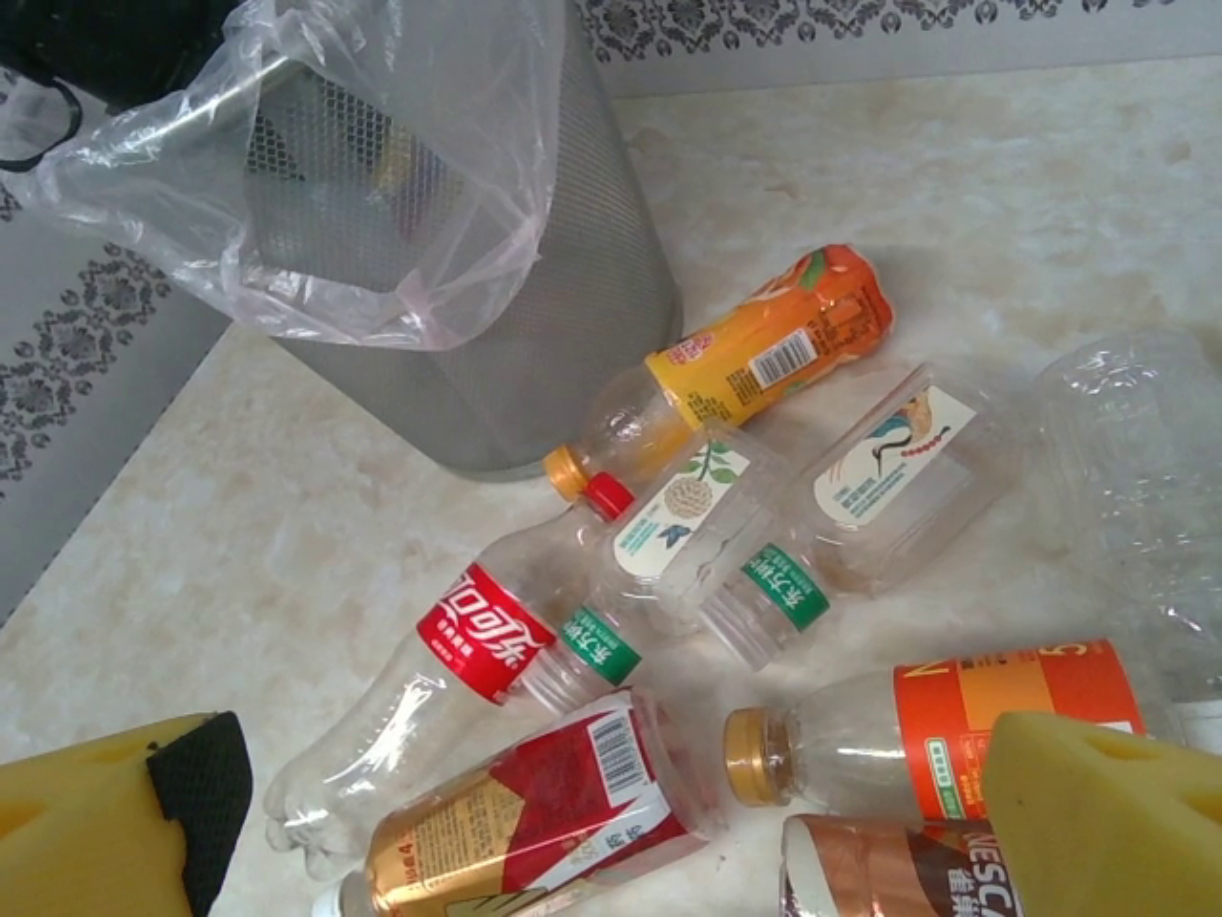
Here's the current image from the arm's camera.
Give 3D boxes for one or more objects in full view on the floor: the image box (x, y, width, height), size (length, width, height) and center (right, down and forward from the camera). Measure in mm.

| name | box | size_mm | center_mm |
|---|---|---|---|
| clear plastic bottle | [701, 363, 322, 306] | [178, 54, 60] | [122, 28, 346] |
| orange label bottle | [645, 245, 249, 183] | [121, 45, 64] | [91, -51, 411] |

